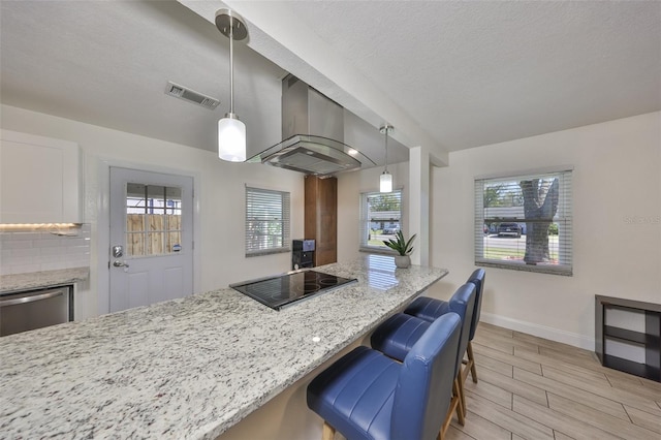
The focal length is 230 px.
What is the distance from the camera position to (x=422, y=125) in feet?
8.14

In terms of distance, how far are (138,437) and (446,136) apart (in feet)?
10.6

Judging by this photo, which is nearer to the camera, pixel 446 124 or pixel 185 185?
pixel 446 124

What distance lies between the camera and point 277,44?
113 cm

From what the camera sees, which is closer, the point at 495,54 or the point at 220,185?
the point at 495,54

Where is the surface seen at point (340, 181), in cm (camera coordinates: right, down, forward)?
(19, -76, 459)

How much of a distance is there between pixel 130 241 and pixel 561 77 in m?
4.28

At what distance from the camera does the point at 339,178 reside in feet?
15.1

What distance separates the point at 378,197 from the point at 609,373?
3.17 m

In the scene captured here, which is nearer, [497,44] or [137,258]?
[497,44]

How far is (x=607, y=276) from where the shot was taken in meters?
2.36

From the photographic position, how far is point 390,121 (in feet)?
6.46

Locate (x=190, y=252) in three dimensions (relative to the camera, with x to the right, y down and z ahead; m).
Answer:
(-1.86, 0.43, 3.12)

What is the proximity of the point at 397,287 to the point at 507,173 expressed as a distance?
94.1 inches

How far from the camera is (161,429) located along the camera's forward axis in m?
0.49

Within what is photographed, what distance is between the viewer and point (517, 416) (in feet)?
5.40

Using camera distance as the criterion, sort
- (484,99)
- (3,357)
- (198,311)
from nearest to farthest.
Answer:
(3,357) → (198,311) → (484,99)

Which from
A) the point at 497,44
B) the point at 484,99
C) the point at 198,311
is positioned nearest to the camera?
the point at 198,311

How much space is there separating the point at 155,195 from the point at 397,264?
2.96m

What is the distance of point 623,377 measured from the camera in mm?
2020

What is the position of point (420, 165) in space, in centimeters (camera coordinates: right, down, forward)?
(98, -59, 255)

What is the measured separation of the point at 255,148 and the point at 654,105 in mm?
3996

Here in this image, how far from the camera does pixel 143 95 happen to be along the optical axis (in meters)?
1.93
